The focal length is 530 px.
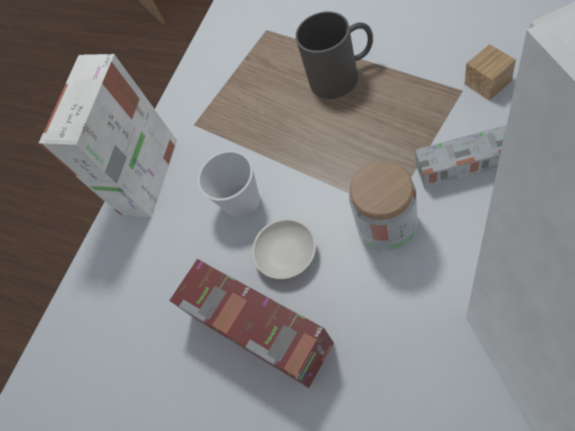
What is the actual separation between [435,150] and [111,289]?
0.526m

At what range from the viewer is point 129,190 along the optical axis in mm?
787

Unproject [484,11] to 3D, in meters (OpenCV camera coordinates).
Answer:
(0.331, -0.343, 0.881)

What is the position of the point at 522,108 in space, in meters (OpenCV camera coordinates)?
(0.126, -0.058, 0.282)

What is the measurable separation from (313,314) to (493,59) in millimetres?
457

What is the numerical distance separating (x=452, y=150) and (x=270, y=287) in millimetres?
319

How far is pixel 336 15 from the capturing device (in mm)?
808

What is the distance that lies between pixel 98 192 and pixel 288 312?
36.3 centimetres

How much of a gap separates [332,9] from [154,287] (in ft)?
1.936

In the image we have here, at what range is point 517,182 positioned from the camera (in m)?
0.333

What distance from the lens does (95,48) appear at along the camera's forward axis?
7.440 ft

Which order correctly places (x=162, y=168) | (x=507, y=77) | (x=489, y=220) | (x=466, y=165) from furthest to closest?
(x=162, y=168) > (x=507, y=77) > (x=466, y=165) > (x=489, y=220)

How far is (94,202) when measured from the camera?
6.186 feet

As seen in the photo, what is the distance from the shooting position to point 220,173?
80.2 centimetres

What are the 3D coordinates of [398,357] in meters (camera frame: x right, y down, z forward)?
(0.140, 0.179, 0.664)

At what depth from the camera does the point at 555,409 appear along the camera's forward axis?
46.9 centimetres

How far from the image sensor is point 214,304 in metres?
0.672

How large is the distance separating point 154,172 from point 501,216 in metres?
0.599

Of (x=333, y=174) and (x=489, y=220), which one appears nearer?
(x=489, y=220)

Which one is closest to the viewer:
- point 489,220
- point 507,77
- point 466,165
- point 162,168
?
point 489,220

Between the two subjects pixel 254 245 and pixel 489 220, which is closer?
pixel 489 220

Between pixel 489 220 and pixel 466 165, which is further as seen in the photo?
pixel 466 165

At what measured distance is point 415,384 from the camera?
2.117 feet
